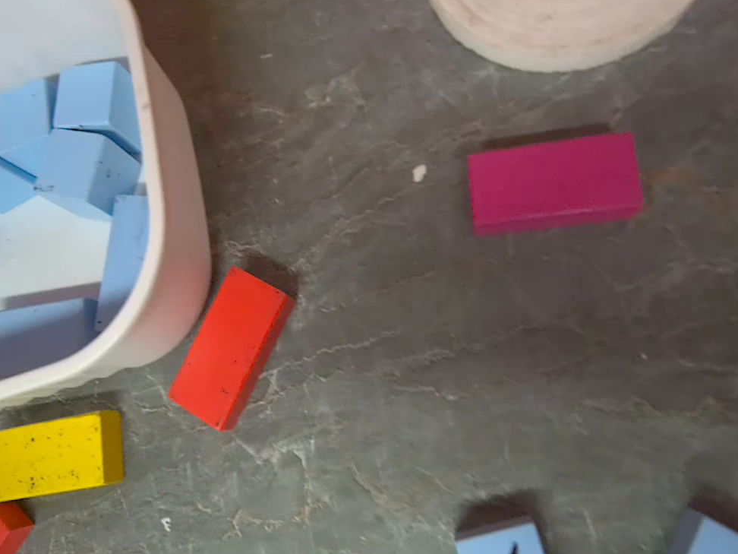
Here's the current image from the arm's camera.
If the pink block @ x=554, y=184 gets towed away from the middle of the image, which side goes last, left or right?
Left

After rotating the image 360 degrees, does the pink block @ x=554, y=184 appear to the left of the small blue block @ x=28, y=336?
No

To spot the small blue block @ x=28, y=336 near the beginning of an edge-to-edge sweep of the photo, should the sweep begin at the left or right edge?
Left

